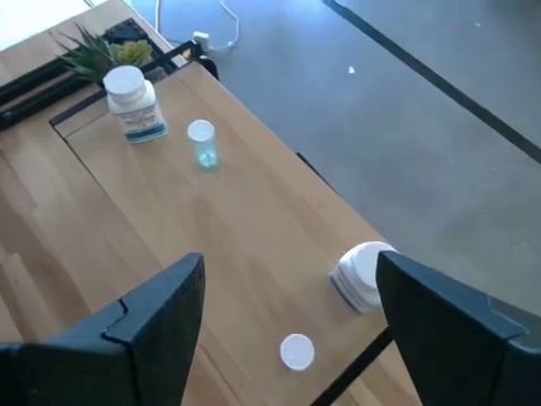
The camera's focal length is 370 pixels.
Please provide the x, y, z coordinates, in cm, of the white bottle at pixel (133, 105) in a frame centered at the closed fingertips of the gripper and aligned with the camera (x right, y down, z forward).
-14.4, -11.9, 27.1
